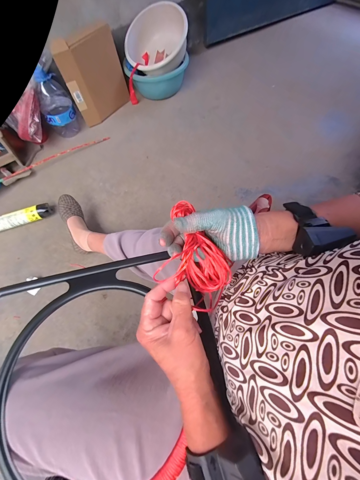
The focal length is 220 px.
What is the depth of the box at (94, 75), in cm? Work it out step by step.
Endpoints: (77, 33), (109, 116)
Real span ≈ 45.7 cm
Span in pixels = √((109 − 77)² + (116 − 33)²) = 89 px
Depth = focal length × real span ÷ span in pixels = 220 × 45.7 ÷ 89 = 113.0 cm
